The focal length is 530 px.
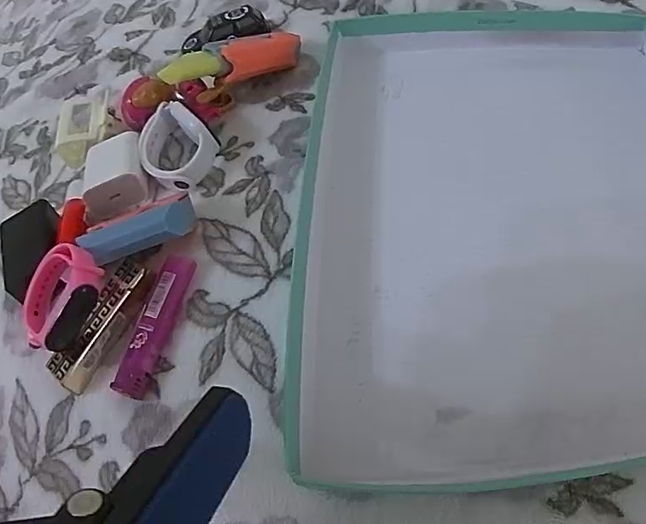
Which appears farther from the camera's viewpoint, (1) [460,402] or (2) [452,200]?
(2) [452,200]

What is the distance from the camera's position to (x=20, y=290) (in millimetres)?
281

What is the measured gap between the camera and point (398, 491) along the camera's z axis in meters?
0.19

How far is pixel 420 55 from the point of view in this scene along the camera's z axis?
1.119ft

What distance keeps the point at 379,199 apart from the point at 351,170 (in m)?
0.03

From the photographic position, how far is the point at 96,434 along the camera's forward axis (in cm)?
24.5

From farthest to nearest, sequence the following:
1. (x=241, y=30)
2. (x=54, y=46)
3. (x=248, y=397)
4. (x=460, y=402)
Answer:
1. (x=54, y=46)
2. (x=241, y=30)
3. (x=248, y=397)
4. (x=460, y=402)

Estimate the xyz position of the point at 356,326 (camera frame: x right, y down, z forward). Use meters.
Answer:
(0.015, 0.030, 0.244)

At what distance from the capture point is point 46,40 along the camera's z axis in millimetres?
500

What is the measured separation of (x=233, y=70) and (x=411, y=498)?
0.27m

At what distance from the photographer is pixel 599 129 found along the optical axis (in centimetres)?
27.6

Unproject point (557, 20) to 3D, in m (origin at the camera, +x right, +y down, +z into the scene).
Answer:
(0.155, -0.170, 0.309)

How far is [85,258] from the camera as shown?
25.1cm

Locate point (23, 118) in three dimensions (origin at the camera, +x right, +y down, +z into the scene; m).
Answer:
(-0.280, -0.120, 0.409)

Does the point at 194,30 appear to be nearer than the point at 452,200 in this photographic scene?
No

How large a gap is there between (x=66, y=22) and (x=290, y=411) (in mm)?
530

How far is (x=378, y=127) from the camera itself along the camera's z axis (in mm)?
310

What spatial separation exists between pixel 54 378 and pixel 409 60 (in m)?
0.30

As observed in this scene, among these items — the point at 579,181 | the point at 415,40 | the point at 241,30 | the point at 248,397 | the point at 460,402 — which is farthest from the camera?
the point at 241,30

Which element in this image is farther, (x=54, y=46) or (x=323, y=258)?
(x=54, y=46)

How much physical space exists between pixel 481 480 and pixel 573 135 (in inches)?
8.04

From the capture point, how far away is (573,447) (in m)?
0.19

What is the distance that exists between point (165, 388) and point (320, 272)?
99 mm
